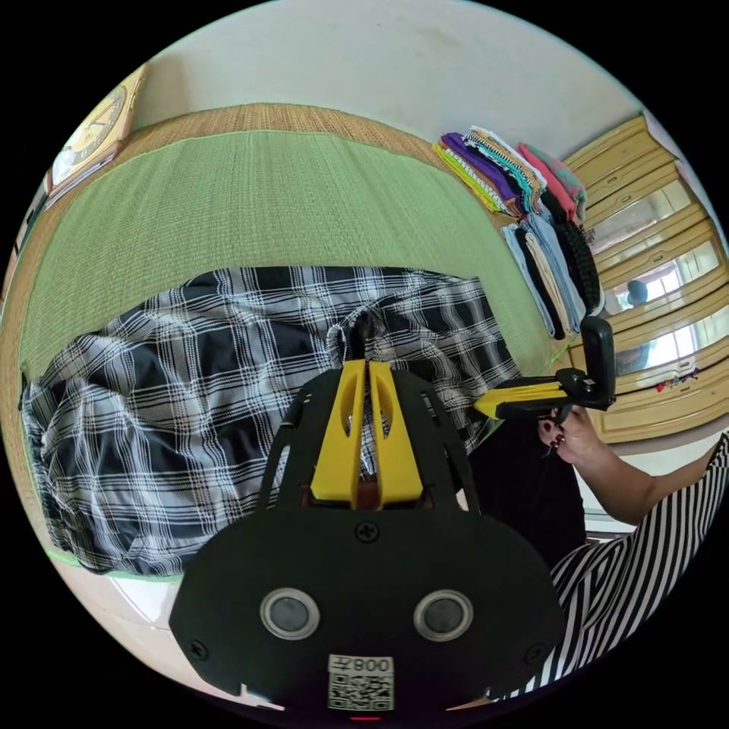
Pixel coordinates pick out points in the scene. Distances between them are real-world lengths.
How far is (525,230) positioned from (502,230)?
0.292 ft

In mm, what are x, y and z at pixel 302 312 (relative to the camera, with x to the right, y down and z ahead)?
(-78, -70, 241)

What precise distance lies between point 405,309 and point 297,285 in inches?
6.10

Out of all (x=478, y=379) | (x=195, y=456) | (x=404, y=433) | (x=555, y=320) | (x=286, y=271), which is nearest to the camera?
(x=404, y=433)

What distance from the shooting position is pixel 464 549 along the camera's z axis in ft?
0.14

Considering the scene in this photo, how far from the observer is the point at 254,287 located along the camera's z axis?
0.21 m

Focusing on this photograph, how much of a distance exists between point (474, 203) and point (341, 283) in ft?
2.36

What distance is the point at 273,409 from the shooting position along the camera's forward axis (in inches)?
8.18

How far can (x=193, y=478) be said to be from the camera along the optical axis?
15.1 centimetres

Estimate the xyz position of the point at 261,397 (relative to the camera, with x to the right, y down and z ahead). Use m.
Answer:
(-0.110, 0.026, 0.204)

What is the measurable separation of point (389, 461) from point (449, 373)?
26.6 centimetres

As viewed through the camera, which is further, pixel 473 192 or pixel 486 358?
pixel 473 192

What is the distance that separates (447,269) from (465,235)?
0.651ft

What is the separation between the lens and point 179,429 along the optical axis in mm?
158

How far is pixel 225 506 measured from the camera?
15.5cm

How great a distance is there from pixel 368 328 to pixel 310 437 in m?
0.21

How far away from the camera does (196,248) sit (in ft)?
0.68

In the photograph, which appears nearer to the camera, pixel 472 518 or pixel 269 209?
pixel 472 518

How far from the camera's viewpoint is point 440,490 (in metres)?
0.06

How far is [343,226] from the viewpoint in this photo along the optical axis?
30.9cm

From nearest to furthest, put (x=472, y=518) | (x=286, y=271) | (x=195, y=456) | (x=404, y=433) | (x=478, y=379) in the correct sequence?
1. (x=472, y=518)
2. (x=404, y=433)
3. (x=195, y=456)
4. (x=286, y=271)
5. (x=478, y=379)

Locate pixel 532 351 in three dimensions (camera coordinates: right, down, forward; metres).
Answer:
(0.448, -0.054, 0.482)

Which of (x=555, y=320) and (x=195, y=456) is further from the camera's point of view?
(x=555, y=320)
